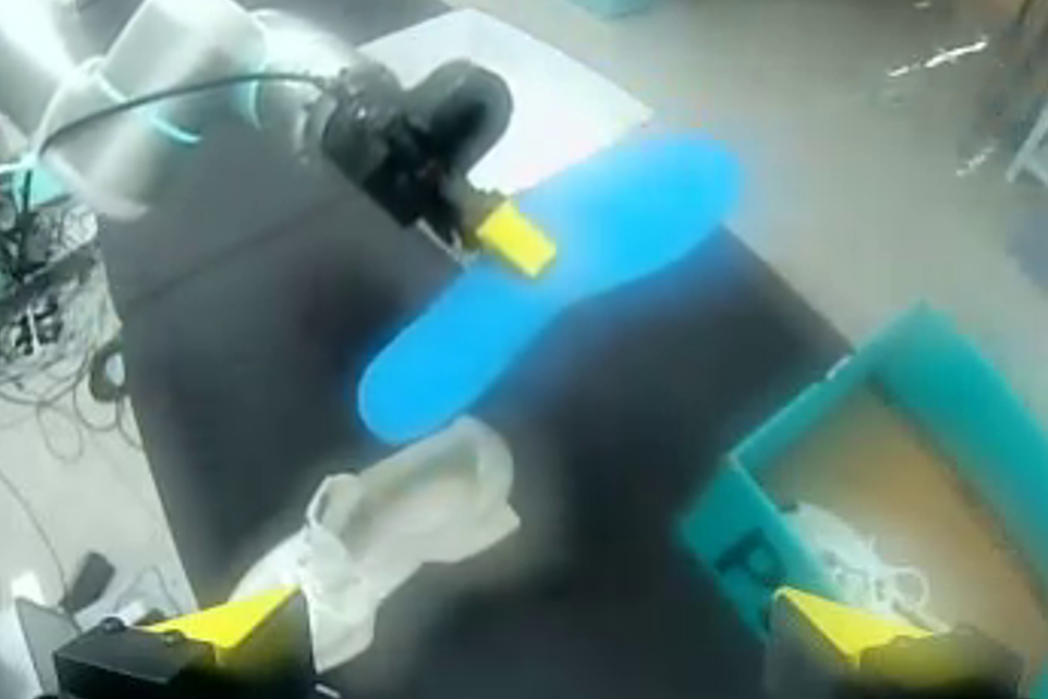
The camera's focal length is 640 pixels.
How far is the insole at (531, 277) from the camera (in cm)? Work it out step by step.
Real span ≈ 25.5 cm
Opposite edges: (359, 400), (718, 145)
Span in pixels = √((718 − 359)² + (400 − 145)²) = 440 px
Depth = focal length × real span / span in pixels = 640 × 25.5 / 440 = 37.1 cm
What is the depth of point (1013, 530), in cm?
52.7
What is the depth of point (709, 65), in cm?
237.8
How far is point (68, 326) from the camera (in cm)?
150.1
